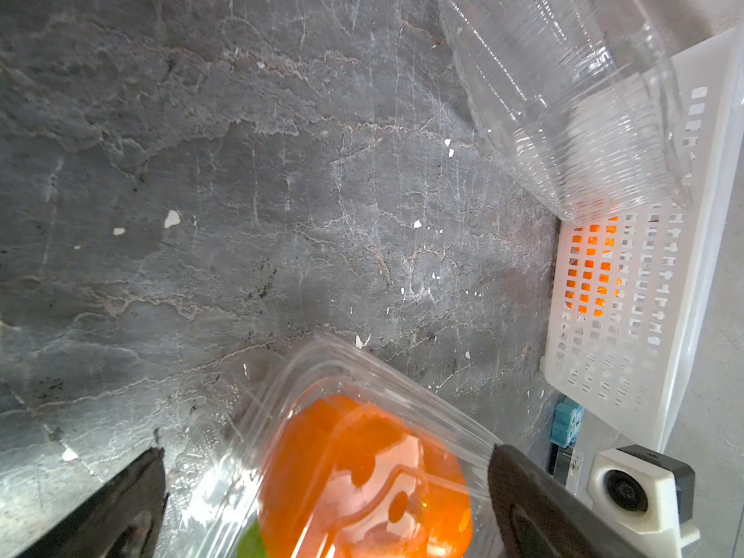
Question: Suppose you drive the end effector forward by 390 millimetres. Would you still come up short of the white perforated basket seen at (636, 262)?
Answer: no

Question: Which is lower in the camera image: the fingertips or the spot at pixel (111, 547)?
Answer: the spot at pixel (111, 547)

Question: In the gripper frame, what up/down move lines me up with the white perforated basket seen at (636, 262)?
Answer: down by 24 millimetres

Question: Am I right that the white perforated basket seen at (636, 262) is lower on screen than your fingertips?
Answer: no

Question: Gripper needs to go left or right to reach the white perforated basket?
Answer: right

